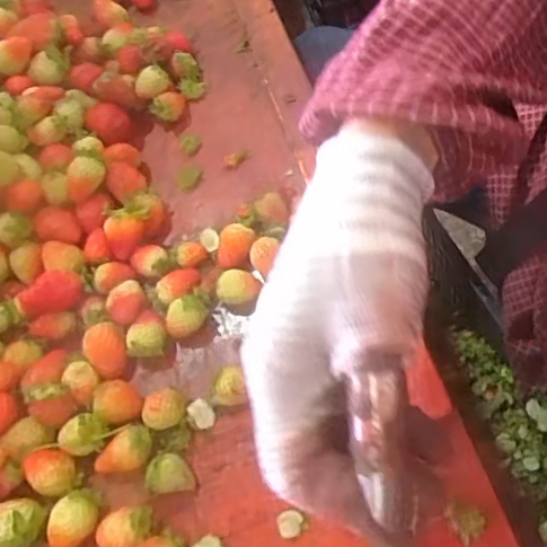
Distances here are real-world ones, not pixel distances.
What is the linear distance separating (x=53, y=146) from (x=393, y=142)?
298 mm

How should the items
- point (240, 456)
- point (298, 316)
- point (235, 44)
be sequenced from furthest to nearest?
1. point (235, 44)
2. point (240, 456)
3. point (298, 316)

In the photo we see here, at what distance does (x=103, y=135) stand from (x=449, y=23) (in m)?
0.30

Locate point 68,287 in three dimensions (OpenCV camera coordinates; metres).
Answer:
(-0.119, 0.004, 0.414)

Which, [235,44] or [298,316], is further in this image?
[235,44]

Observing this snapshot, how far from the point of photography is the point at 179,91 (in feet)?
1.62

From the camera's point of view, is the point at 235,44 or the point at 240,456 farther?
the point at 235,44

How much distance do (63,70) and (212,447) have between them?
0.31 metres

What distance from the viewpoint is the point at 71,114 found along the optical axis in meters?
0.47

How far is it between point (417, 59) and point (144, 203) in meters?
0.24

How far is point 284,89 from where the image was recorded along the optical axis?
453 mm

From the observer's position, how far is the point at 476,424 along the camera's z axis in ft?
2.12

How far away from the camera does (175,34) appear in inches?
20.58

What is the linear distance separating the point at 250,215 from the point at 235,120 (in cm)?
10.2

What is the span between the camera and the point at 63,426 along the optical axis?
39.6cm

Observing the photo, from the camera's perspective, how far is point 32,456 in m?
0.38

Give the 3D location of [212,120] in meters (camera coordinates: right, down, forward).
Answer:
(-0.044, -0.119, 0.484)

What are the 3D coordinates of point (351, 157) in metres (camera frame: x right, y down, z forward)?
(0.031, -0.046, 0.239)

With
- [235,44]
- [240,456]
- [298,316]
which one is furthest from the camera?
[235,44]

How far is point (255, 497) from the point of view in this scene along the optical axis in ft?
1.20

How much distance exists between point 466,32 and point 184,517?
0.938 ft

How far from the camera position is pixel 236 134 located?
47.5 centimetres
